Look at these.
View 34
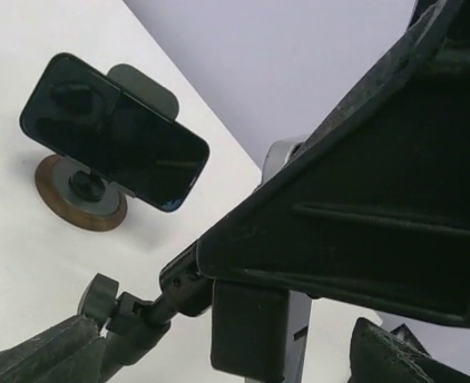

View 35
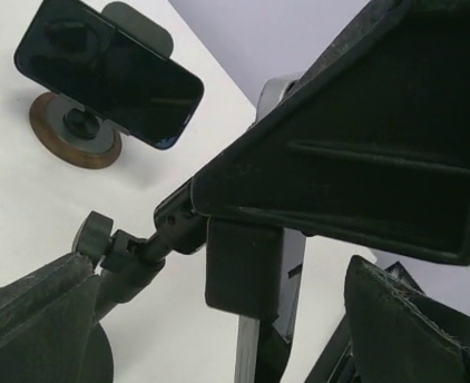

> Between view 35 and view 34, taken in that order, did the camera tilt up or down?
Up.
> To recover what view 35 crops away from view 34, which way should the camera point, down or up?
Up.
